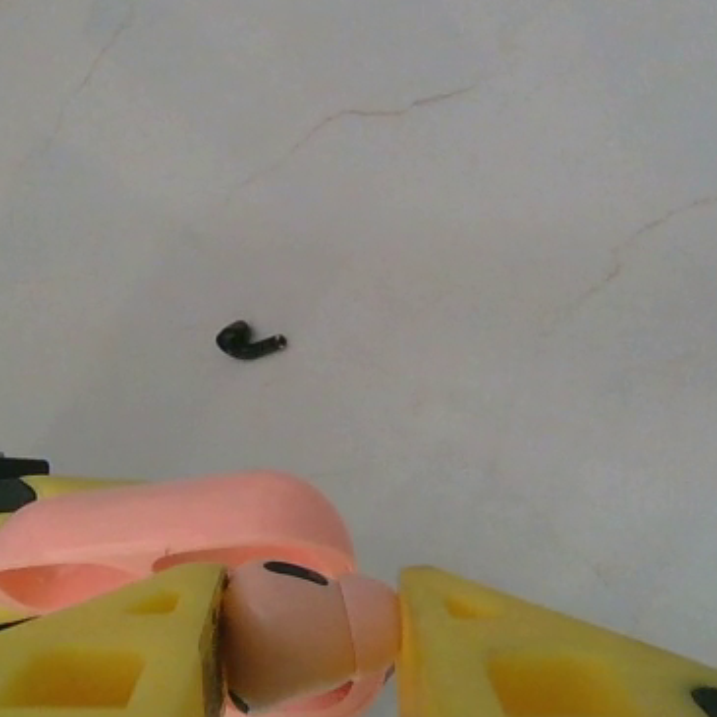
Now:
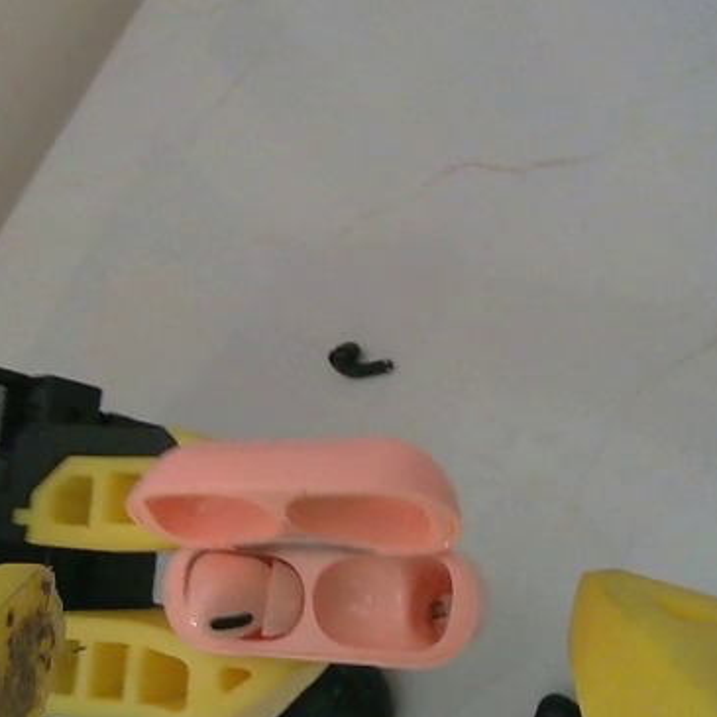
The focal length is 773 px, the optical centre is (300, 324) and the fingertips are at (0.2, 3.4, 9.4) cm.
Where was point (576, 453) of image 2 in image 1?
[487, 410]
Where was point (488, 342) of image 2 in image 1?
[382, 302]
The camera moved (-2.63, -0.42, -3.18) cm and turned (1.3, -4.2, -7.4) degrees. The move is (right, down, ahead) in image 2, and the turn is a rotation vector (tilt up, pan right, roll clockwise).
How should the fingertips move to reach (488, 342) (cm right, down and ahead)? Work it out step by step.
Match in image 1: (382, 302)
Lens distortion: small
Corrected for the turn = (382, 302) rotated by (-1.3, 4.2, 7.4) degrees = (441, 334)
Disparity in x = 441 - 488 = -47 px
Pixels from centre = 441 - 300 = 141 px
Depth = (focal length * move right - pixels from centre * move ahead) / disparity = (773 * (-2.63) - 141 * (-3.18)) / (-47) = (-2032.99 - (-448.38)) / (-47) = -1584.61 / (-47) = 33.7 cm
Right of the camera = (x - centre x) * depth / focal length = (488 - 300) * 33.7 / 773 = 8.2 cm
Down from the camera = (y - centre y) * depth / focal length = (342 - 324) * 33.7 / 773 = 0.8 cm
From the fingertips = (right, down, depth) - fingertips = (8.2, 0.8, 33.7) - (0.2, 3.4, 9.4) = (8.0, -2.6, 24.3) cm
Between the fingers? no
